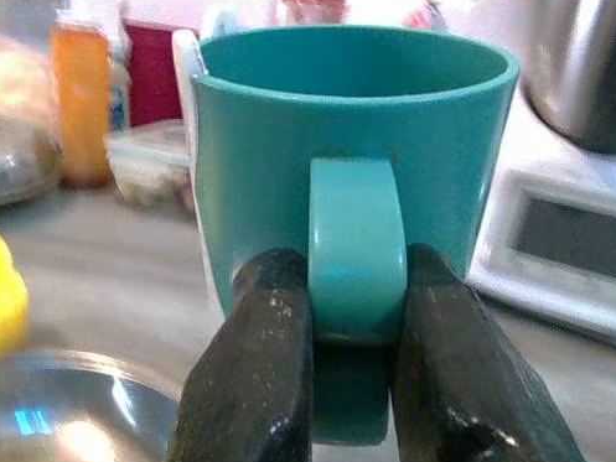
Which one is farther, camera-wise: the spot at pixel (361,405) or the spot at pixel (511,72)? The spot at pixel (511,72) is more distant.
Estimate depth: the spot at pixel (1,427). Answer in inches. 7.8 inches from the camera.
What distance separates the spot at pixel (124,58) from the camera? Answer in inches. Approximately 25.2 inches.
Depth estimate for the spot at pixel (123,22), please. Answer in inches. It's 25.3 inches away.
